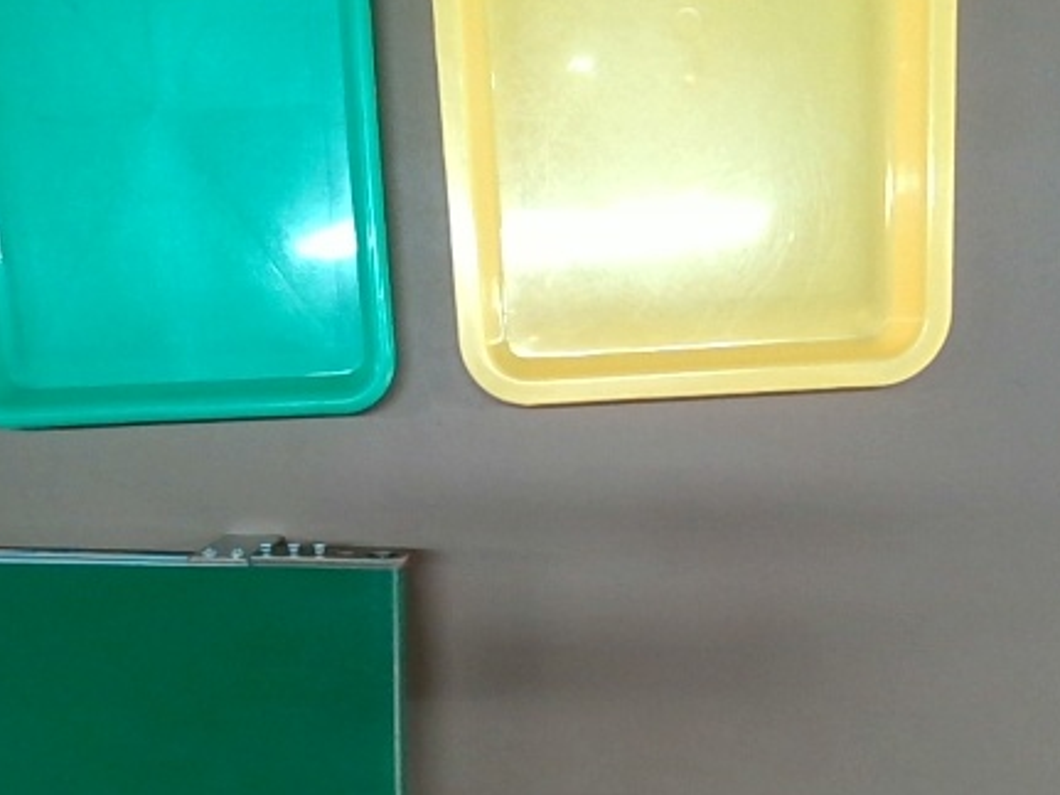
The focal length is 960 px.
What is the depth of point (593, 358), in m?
0.541
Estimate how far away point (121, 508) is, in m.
0.567
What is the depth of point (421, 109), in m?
0.519
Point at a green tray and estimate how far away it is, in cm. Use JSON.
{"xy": [143, 107], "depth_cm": 52.4}
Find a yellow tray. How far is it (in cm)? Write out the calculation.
Pixel: (697, 124)
Edge pixels: (448, 168), (950, 168)
Size in the image = 950 − 448 = 502 px
Actual size ≈ 26.5 cm
Depth = focal length × actual size / size in the image = 960 × 26.5 / 502 = 50.7 cm
